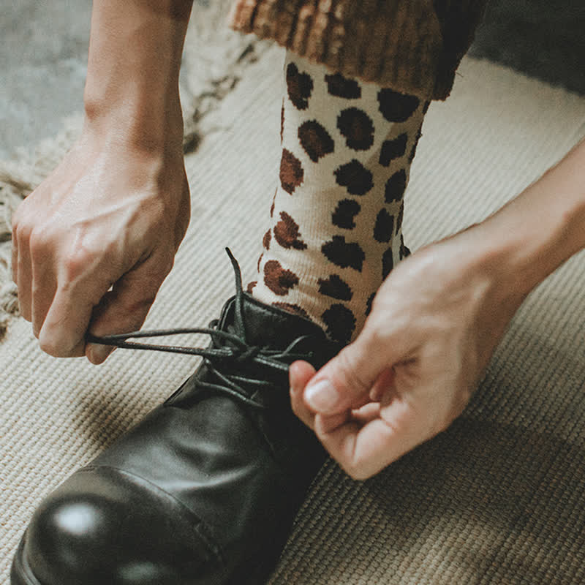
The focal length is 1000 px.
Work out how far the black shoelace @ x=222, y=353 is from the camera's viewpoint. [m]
Close to 0.604 meters.

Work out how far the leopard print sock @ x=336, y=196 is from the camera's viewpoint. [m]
Close to 0.602 meters.

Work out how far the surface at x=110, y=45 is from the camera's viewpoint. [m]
Close to 0.570 meters.

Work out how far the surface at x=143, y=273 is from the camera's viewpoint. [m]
Close to 0.578 meters.

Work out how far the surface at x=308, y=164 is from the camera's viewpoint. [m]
Close to 0.598 meters.

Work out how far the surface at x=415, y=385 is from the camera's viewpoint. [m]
Close to 0.500 meters.

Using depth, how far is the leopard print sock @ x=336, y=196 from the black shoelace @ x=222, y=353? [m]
Estimated: 0.116 meters.

